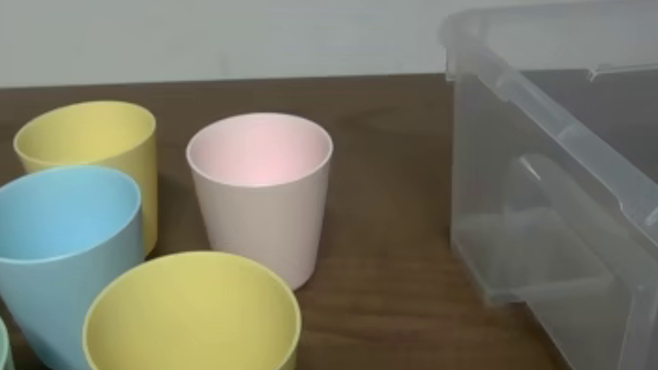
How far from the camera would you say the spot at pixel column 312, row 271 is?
356 mm

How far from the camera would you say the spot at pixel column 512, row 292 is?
334 mm

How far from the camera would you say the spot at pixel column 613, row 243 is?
223 mm

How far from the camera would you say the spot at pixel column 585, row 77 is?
359 mm

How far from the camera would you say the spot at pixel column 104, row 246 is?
254 mm

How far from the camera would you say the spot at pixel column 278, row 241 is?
317 mm

